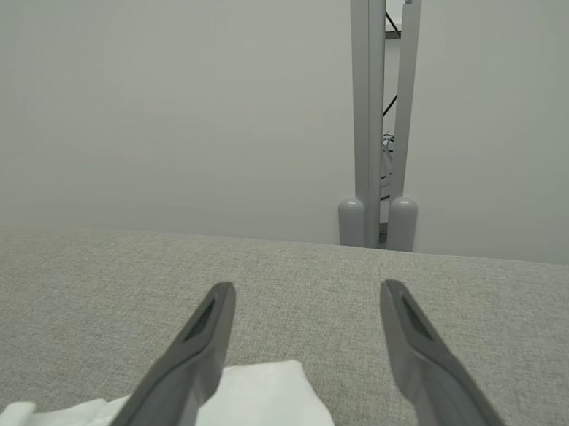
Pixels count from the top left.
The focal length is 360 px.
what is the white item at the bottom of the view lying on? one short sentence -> The white item is lying on the speckled grey surface.
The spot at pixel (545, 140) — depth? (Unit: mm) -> about 415 mm
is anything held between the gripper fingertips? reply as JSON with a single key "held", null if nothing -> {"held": null}
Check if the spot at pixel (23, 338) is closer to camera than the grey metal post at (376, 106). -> yes
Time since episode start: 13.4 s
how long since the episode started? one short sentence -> It has been 13.4 s since the episode started.
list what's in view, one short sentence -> A speckled grey surface, a white cloth-like item, grey upright posts, some cables, pale panels and two dark gripper fingers.
